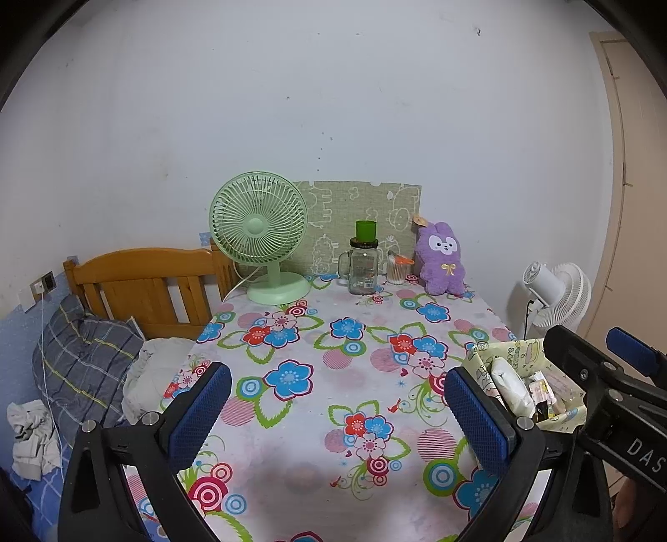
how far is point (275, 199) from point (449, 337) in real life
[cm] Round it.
46

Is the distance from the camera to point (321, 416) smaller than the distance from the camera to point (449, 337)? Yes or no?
Yes

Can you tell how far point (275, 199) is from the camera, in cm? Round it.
48

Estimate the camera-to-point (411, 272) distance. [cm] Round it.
80

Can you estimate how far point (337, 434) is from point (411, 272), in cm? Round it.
60

